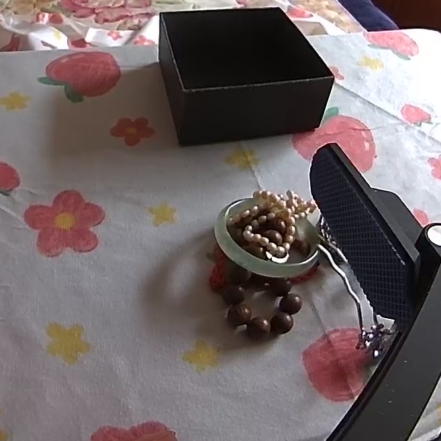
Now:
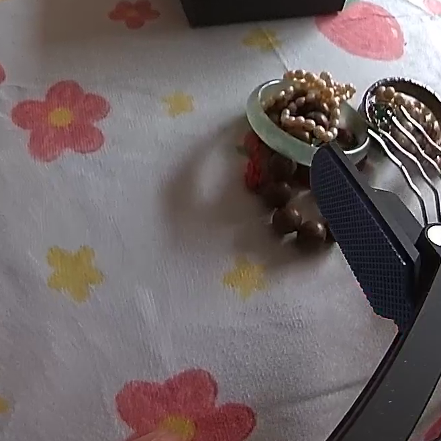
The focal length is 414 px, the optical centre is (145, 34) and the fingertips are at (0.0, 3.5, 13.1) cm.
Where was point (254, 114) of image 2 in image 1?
[219, 230]
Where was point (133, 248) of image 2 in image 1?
[115, 327]
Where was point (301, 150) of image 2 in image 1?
[254, 263]
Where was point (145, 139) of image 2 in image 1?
[132, 243]
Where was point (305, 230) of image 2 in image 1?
[253, 324]
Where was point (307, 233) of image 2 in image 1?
[254, 327]
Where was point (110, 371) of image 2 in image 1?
[88, 416]
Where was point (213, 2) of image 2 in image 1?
[199, 126]
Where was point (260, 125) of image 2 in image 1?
[223, 241]
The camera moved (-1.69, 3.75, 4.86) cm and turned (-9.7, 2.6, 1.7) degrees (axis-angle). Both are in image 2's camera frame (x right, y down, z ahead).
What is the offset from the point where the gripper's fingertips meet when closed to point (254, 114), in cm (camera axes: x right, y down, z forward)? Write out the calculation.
Match in image 1: (219, 230)
Lens distortion: too large to triangulate
Depth ≈ 19.8 cm
Right of the camera ≈ 5.4 cm
Down from the camera ≈ 4.0 cm
From the fingertips = (right, down, depth) - fingertips = (5.4, 4.0, 19.8) - (0.0, 3.5, 13.1) = (5.4, 0.5, 6.7) cm
Between the fingers? no
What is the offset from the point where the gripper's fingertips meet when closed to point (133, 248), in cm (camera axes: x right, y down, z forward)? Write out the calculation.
Match in image 1: (115, 327)
Lens distortion: too large to triangulate
Depth ≈ 16.8 cm
Right of the camera ≈ -0.5 cm
Down from the camera ≈ 9.6 cm
From the fingertips = (right, down, depth) - fingertips = (-0.5, 9.6, 16.8) - (0.0, 3.5, 13.1) = (-0.5, 6.1, 3.7) cm
Between the fingers? no
